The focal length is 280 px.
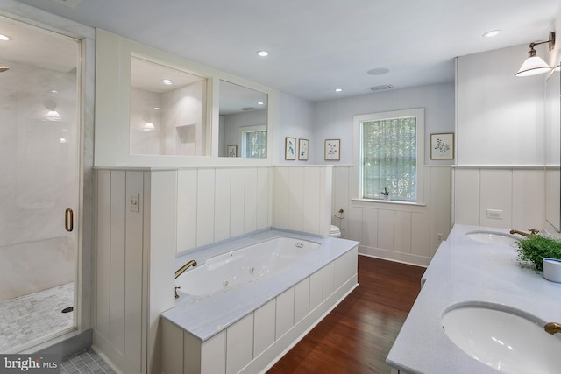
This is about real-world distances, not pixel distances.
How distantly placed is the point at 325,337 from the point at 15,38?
12.0ft

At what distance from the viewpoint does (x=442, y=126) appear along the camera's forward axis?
379 centimetres

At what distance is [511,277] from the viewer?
4.76ft

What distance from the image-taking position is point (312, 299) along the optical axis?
2.49 meters

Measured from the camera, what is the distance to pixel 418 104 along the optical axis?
3.96 m

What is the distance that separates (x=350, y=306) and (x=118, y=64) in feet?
10.3

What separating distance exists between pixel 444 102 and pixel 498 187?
158 cm

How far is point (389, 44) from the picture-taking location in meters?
2.56

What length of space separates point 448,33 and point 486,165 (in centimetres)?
131

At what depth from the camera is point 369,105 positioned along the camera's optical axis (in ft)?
14.4

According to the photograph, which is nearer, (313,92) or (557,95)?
(557,95)

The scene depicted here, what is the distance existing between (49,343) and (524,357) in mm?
2828

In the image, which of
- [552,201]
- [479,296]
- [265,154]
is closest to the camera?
[479,296]

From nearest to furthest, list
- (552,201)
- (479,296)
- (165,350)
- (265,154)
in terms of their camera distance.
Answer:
1. (479,296)
2. (165,350)
3. (552,201)
4. (265,154)

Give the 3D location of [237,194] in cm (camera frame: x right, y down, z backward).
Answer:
(-54, 10, -352)

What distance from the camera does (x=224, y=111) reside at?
3428 millimetres

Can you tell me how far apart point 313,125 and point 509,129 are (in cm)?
292

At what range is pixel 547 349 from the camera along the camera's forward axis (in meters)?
1.00

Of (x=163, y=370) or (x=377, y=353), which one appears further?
(x=377, y=353)

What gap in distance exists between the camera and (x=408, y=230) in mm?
4043

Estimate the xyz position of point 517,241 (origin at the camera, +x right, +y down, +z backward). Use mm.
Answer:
(1686, 386, -1971)

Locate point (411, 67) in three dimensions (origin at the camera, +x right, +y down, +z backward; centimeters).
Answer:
(149, -137, -316)

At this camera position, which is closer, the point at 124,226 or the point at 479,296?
the point at 479,296
